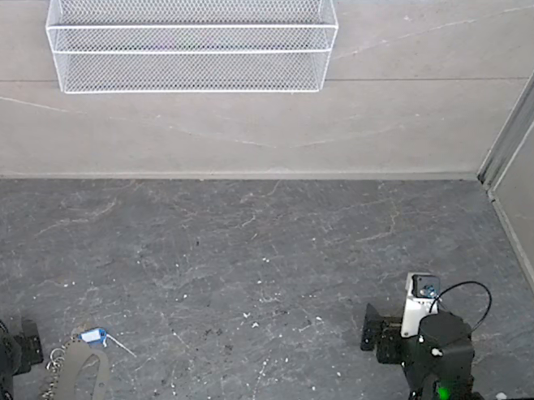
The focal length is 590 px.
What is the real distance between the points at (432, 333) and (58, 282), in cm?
63.2
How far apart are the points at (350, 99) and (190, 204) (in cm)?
36.7
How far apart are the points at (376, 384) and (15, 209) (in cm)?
74.2
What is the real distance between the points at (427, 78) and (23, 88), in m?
0.744
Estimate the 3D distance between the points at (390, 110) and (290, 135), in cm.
19.6
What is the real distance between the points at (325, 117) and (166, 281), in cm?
44.7
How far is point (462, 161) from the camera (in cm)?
125.3
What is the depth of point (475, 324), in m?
1.019
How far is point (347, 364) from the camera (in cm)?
96.7
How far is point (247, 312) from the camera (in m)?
1.025
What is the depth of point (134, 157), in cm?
123.1
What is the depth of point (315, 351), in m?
0.982
